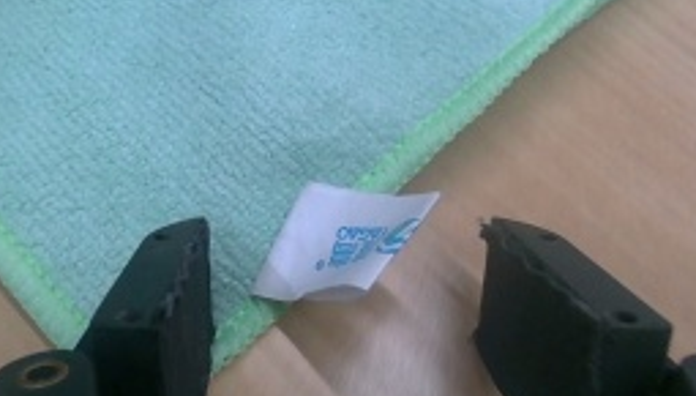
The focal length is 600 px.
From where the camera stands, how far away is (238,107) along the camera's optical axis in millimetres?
113

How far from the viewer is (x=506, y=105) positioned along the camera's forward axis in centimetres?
13.4

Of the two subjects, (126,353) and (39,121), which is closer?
(126,353)

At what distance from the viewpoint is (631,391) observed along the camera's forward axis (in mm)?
67

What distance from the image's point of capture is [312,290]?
3.94 inches

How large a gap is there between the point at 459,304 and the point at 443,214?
1.9 centimetres

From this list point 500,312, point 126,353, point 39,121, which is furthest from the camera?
point 39,121

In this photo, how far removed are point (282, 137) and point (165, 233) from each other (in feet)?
0.099

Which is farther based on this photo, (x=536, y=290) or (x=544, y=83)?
(x=544, y=83)

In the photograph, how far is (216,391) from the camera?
10.0 cm

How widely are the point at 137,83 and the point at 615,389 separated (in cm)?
9.7

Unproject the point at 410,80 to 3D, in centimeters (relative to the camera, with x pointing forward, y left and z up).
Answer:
(11.9, -1.2, 2.3)

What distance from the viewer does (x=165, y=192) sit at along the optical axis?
0.333 ft

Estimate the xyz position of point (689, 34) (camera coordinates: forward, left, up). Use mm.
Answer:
(148, -79, 38)

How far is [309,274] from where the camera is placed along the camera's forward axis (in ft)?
0.295

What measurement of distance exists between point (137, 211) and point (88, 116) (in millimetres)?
25

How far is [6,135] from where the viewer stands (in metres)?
0.107
